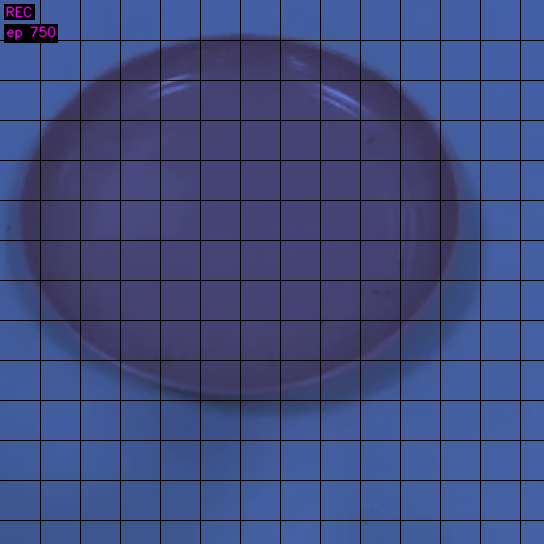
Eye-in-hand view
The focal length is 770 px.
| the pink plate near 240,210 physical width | 18.4 centimetres |
